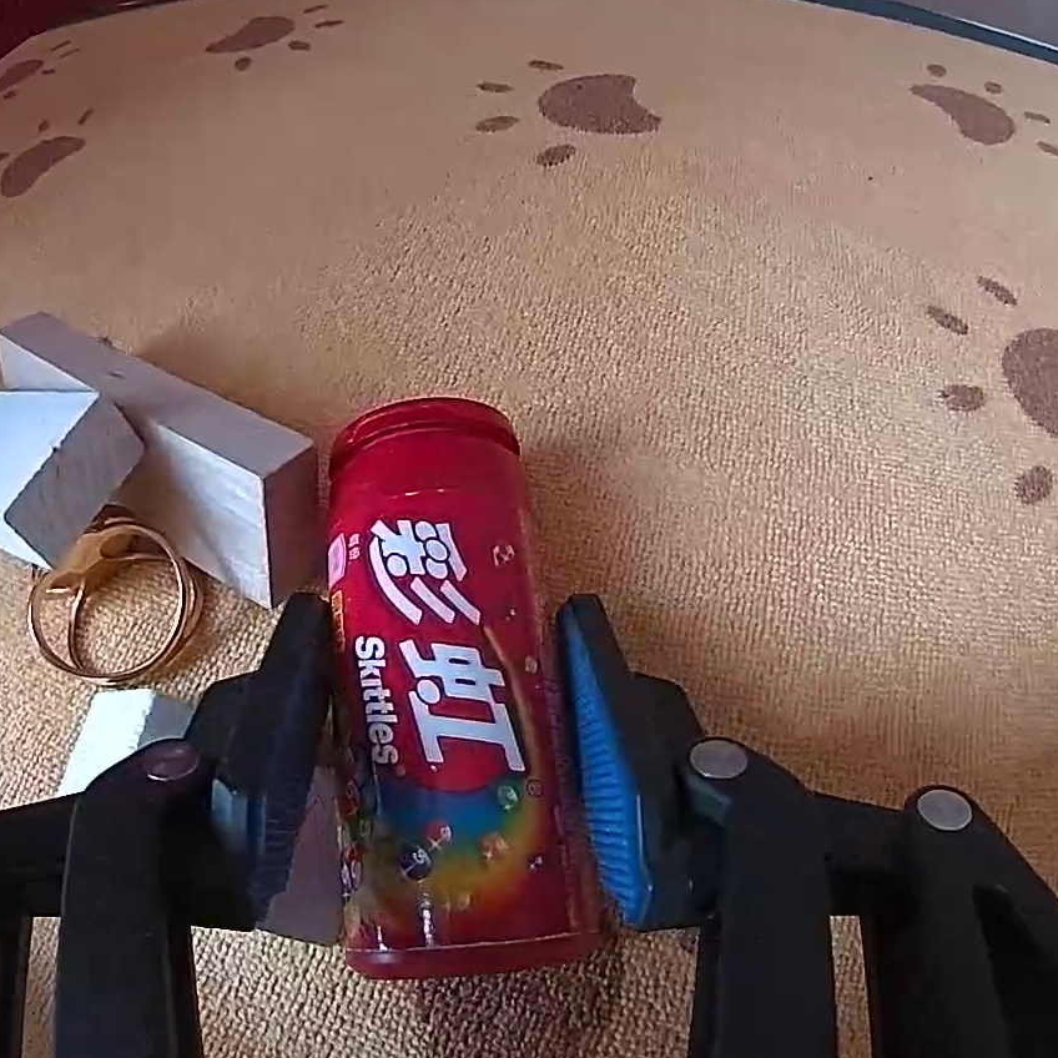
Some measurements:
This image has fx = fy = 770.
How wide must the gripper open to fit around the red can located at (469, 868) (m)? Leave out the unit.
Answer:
0.031
